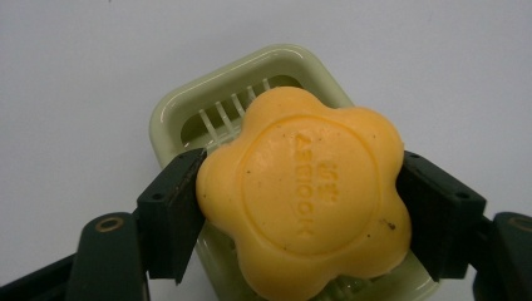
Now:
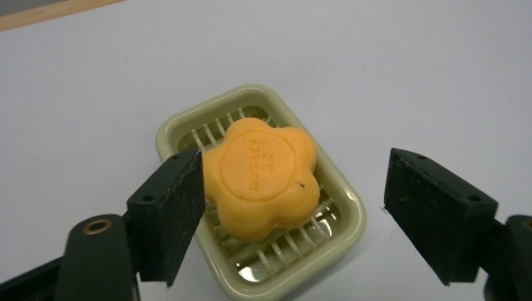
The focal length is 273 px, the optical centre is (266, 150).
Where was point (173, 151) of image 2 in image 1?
[174, 141]
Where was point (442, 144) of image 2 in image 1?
out of view
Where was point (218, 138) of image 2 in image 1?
[235, 118]
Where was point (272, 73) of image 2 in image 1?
[305, 24]
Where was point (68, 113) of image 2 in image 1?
[38, 79]
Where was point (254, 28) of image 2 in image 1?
out of view
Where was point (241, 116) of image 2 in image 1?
[266, 88]
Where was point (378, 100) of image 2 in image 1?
[449, 66]
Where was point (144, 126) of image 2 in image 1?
[138, 98]
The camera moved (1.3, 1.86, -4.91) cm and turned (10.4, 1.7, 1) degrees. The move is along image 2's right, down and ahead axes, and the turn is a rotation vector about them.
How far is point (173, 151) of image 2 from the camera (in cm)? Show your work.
In image 1: (174, 141)
Lens distortion: small
Corrected for the turn = (174, 141) rotated by (-10.4, -1.7, -1) degrees = (164, 193)
Disparity in y = 193 - 151 = 42 px
Pixels from centre = 193 - 150 = 43 px
Depth = (focal length * move down - pixels from centre * move ahead) / disparity = (273 * 1.86 - 43 * (-4.91)) / 42 = (507.78 - (-211.13)) / 42 = 718.91 / 42 = 17.1 cm
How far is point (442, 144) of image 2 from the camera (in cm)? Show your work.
In image 1: out of view, so can't triangulate
Depth ≈ 20.0 cm
